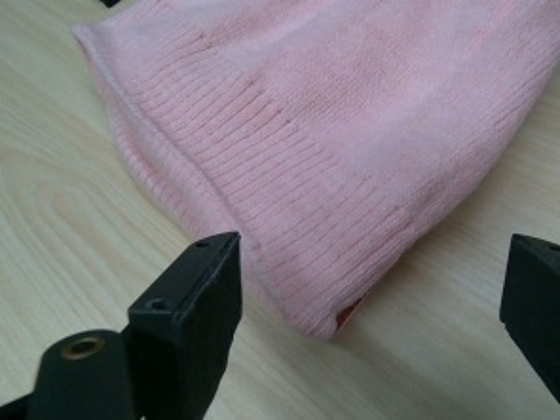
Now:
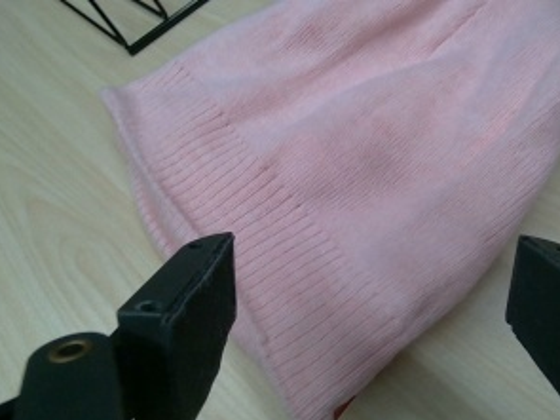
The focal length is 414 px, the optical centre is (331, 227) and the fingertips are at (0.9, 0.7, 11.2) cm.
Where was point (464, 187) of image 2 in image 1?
[467, 75]
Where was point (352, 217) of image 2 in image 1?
[347, 129]
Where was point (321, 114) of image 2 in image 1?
[309, 25]
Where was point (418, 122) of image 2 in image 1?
[413, 24]
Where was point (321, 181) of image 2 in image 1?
[312, 92]
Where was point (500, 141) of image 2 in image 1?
[504, 26]
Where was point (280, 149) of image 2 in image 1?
[266, 62]
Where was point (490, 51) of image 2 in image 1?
out of view
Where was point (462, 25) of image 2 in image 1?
out of view
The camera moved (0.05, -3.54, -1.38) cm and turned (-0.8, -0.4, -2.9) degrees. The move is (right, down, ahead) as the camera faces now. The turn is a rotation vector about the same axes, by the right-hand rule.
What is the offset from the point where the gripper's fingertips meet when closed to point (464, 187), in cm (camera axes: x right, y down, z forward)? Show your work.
Match in image 1: (467, 75)
Lens distortion: small
With the camera's turn undone = (467, 75) rotated by (0.8, 0.4, 2.9) degrees = (479, 75)
Disparity in y = 75 - 187 = -112 px
Pixels from centre = 75 - 227 = -152 px
Depth = (focal length * move down - pixels from centre * move ahead) / disparity = (414 * (-3.54) - (-152) * (-1.38)) / (-112) = (-1465.56 - 209.76) / (-112) = -1675.32 / (-112) = 15.0 cm
Right of the camera = (x - centre x) * depth / focal length = (464 - 331) * 15.0 / 414 = 4.8 cm
Down from the camera = (y - centre y) * depth / focal length = (187 - 227) * 15.0 / 414 = -1.4 cm
Offset = (right, down, depth) - fingertips = (4.8, -1.4, 15.0) - (0.9, 0.7, 11.2) = (3.9, -2.1, 3.8) cm
Between the fingers? no
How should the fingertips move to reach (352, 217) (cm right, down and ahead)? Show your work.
Match in image 1: (347, 129)
Lens distortion: small
With the camera's turn undone = (347, 129) rotated by (0.8, 0.4, 2.9) degrees = (355, 124)
Disparity in y = 124 - 217 = -93 px
Pixels from centre = 124 - 227 = -103 px
Depth = (focal length * move down - pixels from centre * move ahead) / disparity = (414 * (-3.54) - (-103) * (-1.38)) / (-93) = (-1465.56 - 142.14) / (-93) = -1607.7 / (-93) = 17.3 cm
Right of the camera = (x - centre x) * depth / focal length = (352 - 331) * 17.3 / 414 = 0.9 cm
Down from the camera = (y - centre y) * depth / focal length = (217 - 227) * 17.3 / 414 = -0.4 cm
Offset = (right, down, depth) - fingertips = (0.9, -0.4, 17.3) - (0.9, 0.7, 11.2) = (0.0, -1.1, 6.1) cm
Between the fingers? no
